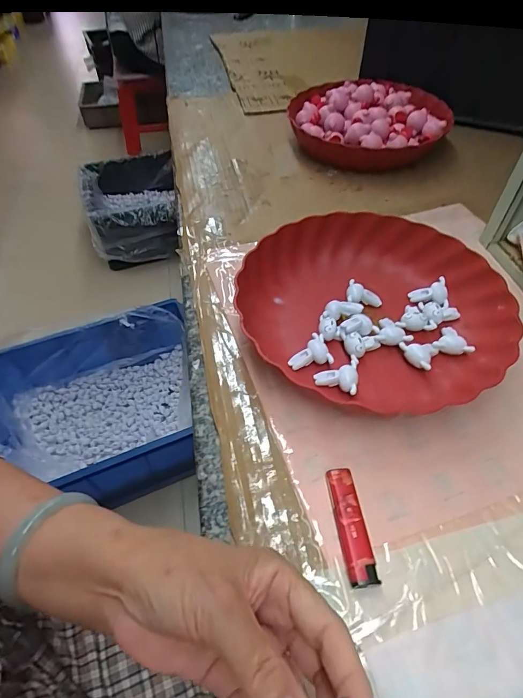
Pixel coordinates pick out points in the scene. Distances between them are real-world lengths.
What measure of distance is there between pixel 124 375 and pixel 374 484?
106.6 cm

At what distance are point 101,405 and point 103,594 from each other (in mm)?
1063

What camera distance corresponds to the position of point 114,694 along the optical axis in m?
0.284

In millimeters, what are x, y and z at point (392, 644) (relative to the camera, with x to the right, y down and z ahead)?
(78, 175, 233)

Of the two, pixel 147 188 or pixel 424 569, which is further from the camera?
pixel 147 188

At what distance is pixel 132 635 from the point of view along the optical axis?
7.67 inches

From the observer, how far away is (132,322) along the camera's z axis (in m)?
1.117

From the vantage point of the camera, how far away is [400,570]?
0.257 meters

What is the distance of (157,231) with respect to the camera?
157.9 centimetres

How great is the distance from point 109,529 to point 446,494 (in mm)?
233

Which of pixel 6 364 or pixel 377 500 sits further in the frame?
pixel 6 364

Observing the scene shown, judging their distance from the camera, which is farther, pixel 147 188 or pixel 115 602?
pixel 147 188

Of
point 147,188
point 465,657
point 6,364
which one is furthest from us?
point 147,188

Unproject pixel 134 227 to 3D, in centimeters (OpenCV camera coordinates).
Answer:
(-49.9, -47.6, 154.0)

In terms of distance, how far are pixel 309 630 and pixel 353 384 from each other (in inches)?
7.30

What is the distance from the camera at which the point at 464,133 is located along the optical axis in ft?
2.195

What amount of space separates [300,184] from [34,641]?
1.963ft

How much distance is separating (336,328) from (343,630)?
0.803 feet

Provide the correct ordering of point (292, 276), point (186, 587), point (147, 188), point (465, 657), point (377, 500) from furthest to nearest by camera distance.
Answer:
point (147, 188)
point (292, 276)
point (377, 500)
point (465, 657)
point (186, 587)

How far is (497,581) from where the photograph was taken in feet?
0.830

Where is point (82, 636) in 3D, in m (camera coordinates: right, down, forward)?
(-0.136, 0.219, 0.300)

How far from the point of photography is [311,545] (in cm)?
26.9

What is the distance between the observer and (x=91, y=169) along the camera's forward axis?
6.407 ft
